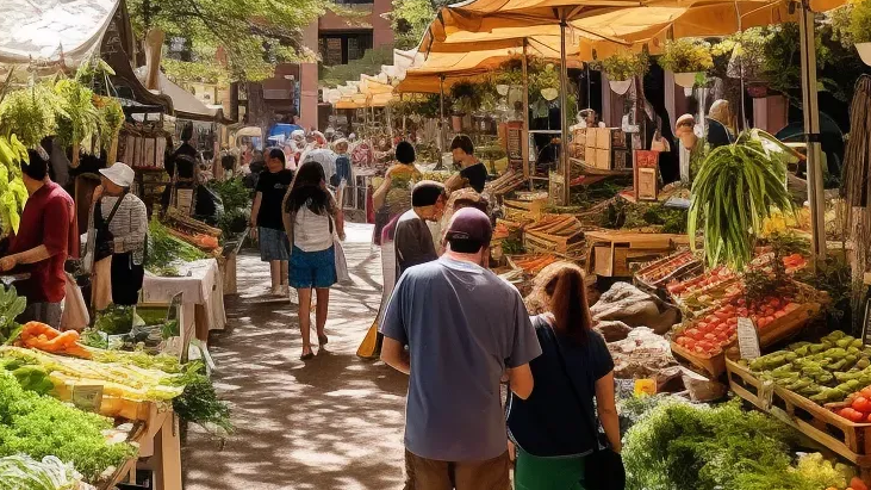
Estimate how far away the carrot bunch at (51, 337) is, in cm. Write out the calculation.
Opposite edges: (17, 338), (88, 354)
True size ≈ 39.8 cm
Size in the image = √((88 − 17)² + (354 − 338)²) = 73 px
Focal length ≈ 1060 px
Depth = focal length × true size ÷ size in the image = 1060 × 39.8 ÷ 73 = 577.9 cm
